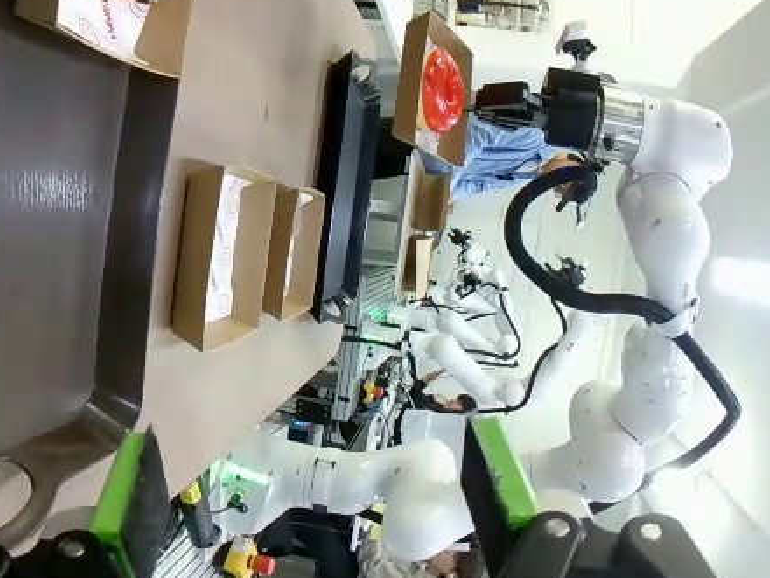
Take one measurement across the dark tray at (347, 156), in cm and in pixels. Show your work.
Actual size ≈ 40.6 cm
Opposite edges: (329, 318), (357, 56)
Apparent size = √((357 - 329)² + (318 - 56)²) = 263 px
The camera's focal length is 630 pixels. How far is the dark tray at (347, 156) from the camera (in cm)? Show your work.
Distance from the camera = focal length · actual size / apparent size = 630 · 40.6 / 263 = 97.3 cm
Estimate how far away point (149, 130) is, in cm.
37.6
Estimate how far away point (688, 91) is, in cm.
390.7
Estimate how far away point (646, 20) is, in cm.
428.4
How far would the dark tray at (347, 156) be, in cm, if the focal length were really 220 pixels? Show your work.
Distance from the camera = focal length · actual size / apparent size = 220 · 40.6 / 263 = 34.0 cm
